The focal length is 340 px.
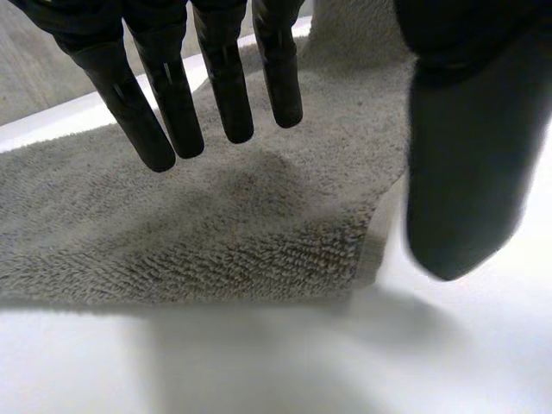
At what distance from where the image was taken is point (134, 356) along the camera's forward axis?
11.9cm

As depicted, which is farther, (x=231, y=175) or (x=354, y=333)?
(x=231, y=175)

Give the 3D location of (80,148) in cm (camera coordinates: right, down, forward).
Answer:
(-13.7, -4.3, 23.5)

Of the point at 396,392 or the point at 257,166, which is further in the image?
the point at 257,166

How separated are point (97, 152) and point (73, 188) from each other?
0.040 metres

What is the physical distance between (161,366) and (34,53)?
67.2 cm

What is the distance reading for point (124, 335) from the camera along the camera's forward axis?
12.6cm

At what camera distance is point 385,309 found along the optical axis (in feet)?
0.385

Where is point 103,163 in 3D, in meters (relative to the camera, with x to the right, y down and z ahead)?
(-0.113, -0.030, 0.218)

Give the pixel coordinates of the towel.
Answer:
[216,224]

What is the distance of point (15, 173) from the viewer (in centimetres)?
21.5

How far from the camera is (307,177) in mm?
180

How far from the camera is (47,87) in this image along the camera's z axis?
1.963 ft

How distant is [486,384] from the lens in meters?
0.095

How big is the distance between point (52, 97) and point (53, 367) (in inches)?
25.28

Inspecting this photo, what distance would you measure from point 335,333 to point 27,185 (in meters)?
0.205

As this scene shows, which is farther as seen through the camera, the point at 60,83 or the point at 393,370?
the point at 60,83

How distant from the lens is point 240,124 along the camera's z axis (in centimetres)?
16.5
